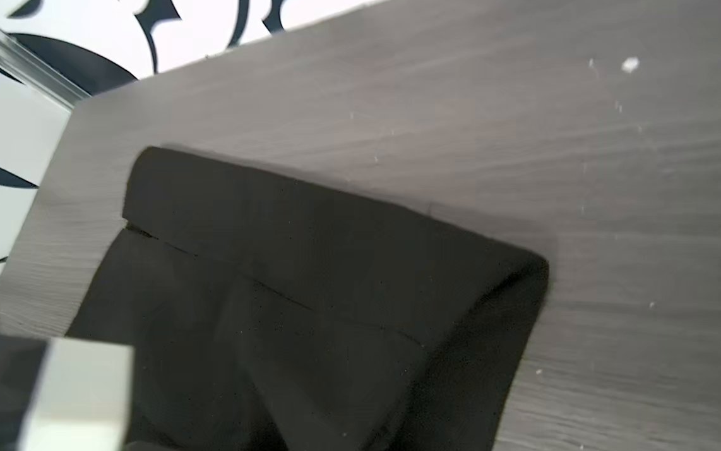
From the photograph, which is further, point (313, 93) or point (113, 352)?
point (313, 93)

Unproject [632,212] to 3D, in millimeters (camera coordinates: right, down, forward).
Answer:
(131, -5, 210)

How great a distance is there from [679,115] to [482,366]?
0.151 meters

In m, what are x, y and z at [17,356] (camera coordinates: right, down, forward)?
(-0.081, 0.029, 0.096)

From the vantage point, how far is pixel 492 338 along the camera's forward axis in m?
0.213

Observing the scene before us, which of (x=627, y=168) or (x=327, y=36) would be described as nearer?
(x=627, y=168)

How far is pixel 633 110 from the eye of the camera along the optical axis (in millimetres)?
231

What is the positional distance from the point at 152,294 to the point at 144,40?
35.6 centimetres

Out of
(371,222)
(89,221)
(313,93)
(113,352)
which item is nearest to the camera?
(113,352)

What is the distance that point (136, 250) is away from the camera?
15.61 inches

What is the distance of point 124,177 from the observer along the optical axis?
0.486 meters

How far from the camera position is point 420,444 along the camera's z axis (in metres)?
0.207

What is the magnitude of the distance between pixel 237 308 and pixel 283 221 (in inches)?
2.67

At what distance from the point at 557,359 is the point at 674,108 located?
132mm

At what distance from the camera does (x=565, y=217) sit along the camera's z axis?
224 mm

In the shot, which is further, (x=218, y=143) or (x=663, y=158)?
(x=218, y=143)

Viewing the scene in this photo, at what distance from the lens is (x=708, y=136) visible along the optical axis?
0.683ft

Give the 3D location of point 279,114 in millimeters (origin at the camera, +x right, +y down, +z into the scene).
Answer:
(-74, -91, 386)

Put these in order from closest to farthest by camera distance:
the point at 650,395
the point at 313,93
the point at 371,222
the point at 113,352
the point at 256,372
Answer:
the point at 113,352 → the point at 650,395 → the point at 256,372 → the point at 371,222 → the point at 313,93

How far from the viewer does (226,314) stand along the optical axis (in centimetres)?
30.0

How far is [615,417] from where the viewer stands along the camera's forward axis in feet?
0.586

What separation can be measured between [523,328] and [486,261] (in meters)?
0.037

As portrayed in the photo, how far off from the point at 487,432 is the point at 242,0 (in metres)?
0.455
